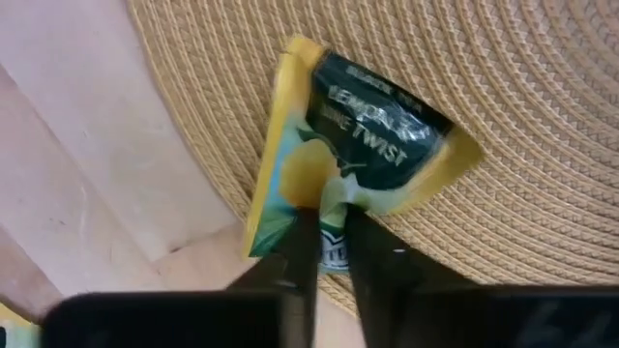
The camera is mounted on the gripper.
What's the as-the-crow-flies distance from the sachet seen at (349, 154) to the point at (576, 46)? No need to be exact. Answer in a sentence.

The sachet seen at (349, 154) and the point at (576, 46) sit about 6 cm from each other.

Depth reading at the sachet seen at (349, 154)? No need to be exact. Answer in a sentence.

From the viewpoint of this photo, the sachet seen at (349, 154) is 8 cm away.

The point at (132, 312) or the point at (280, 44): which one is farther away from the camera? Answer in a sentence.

Between the point at (132, 312) and the point at (280, 44), the greater distance from the camera belongs to the point at (280, 44).

